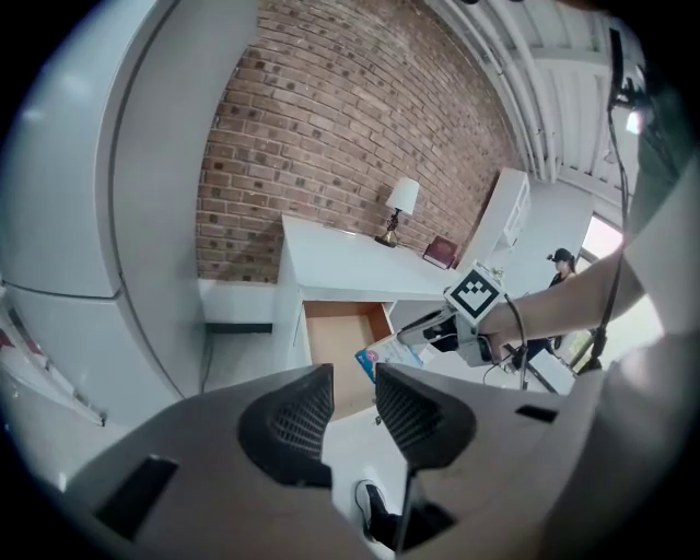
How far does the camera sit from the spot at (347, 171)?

Roughly 0.740 m.

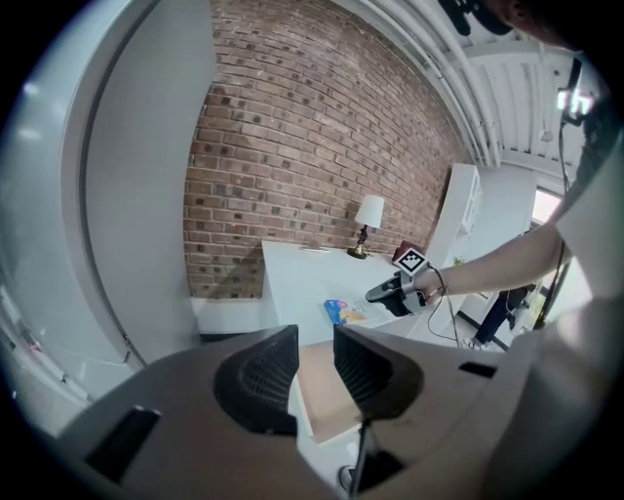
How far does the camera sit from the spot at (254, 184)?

Roughly 0.632 m.

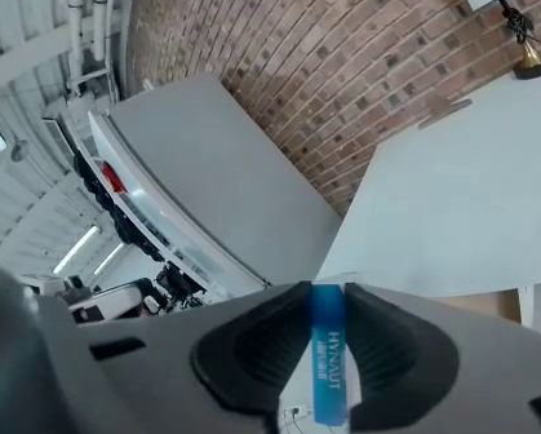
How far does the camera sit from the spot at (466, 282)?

Roughly 0.143 m.

